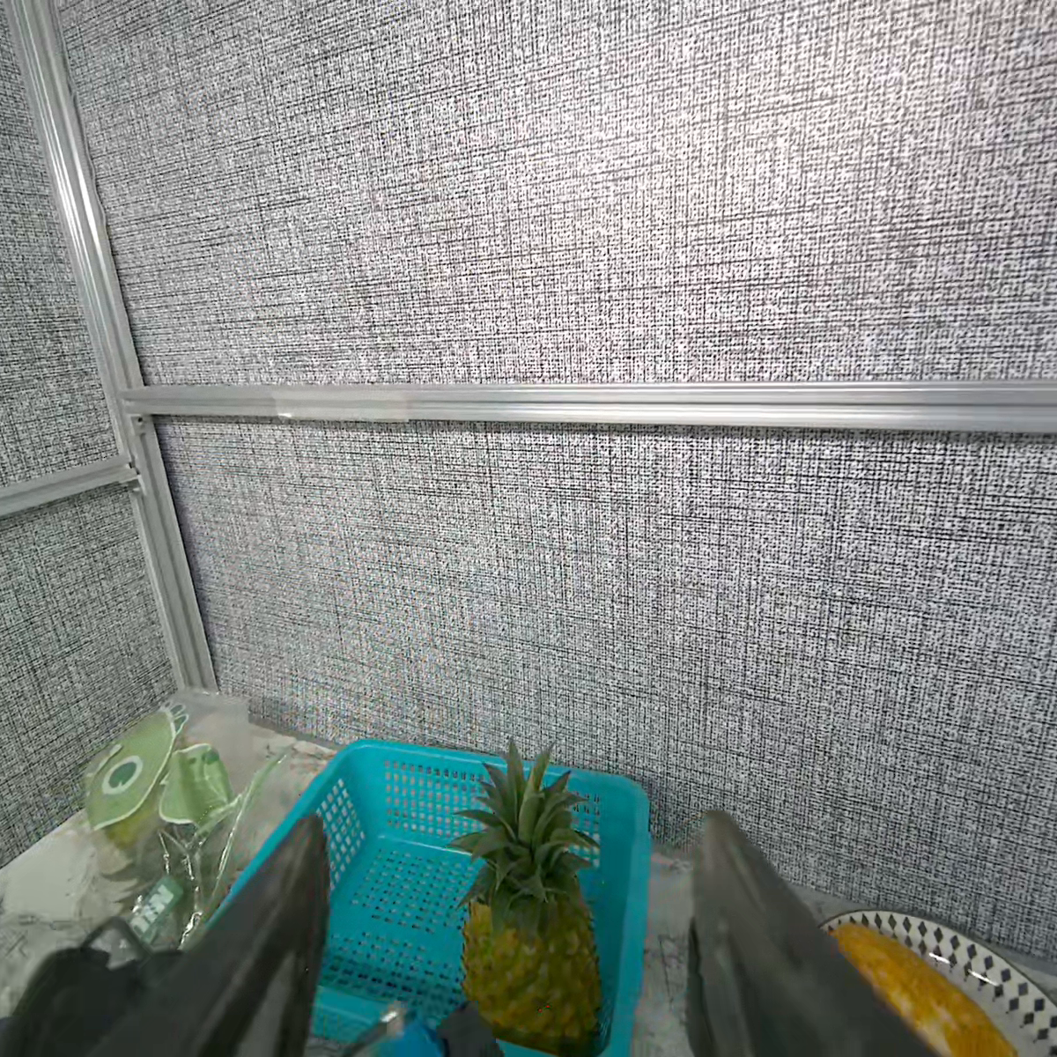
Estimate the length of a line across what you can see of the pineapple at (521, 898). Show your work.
True size: about 9.2 cm
Edges: (464, 900), (582, 897)
Size in pixels = sqrt((582 - 464)^2 + (900 - 897)^2) = 118 px
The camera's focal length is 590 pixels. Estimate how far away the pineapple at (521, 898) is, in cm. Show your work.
Distance = focal length * true size / size in pixels = 590 * 9.2 / 118 = 46.0 cm
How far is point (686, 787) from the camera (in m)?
0.67
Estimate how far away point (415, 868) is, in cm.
66.9
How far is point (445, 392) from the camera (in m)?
0.62
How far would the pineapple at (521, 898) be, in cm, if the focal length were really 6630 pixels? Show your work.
Distance = focal length * true size / size in pixels = 6630 * 9.2 / 118 = 516.9 cm
